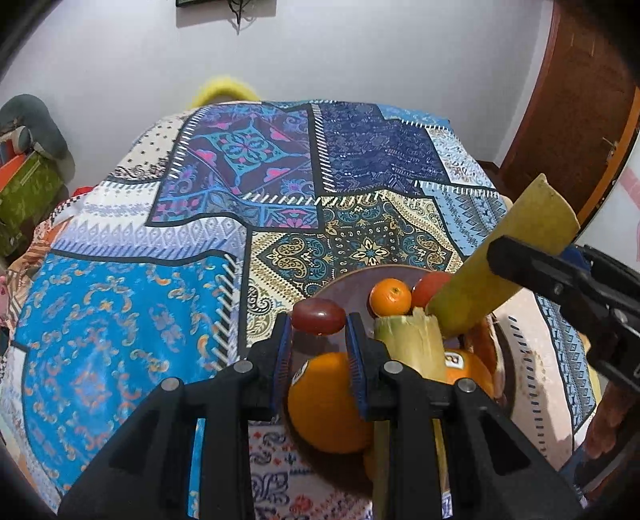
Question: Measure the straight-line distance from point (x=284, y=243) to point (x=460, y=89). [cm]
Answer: 160.0 cm.

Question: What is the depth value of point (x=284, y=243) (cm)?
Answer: 23.6 cm.

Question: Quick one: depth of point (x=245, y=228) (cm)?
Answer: 23.2 cm.

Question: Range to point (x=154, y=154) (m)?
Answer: 0.257 m.

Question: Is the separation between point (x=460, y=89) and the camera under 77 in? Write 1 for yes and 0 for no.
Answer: 1

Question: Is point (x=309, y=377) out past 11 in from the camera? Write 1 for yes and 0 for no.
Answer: 0

